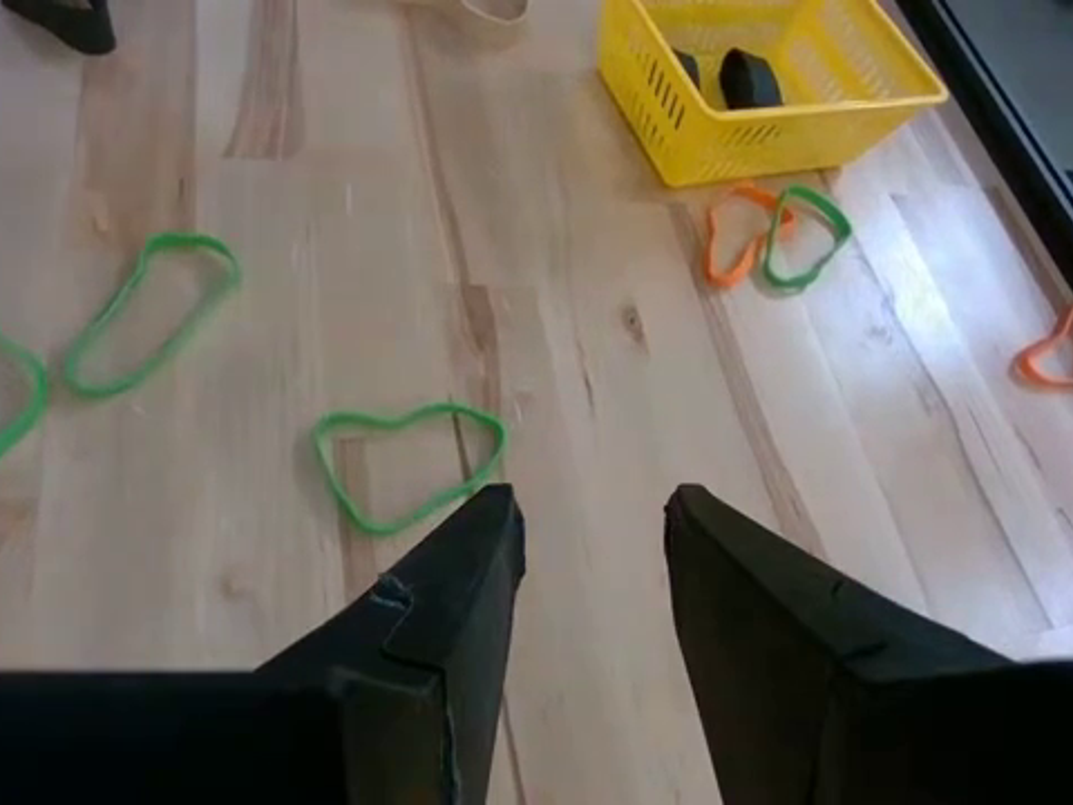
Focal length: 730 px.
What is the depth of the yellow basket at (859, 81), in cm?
36.2
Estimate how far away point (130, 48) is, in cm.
31.0
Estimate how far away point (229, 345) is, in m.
0.259
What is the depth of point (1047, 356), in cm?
37.2
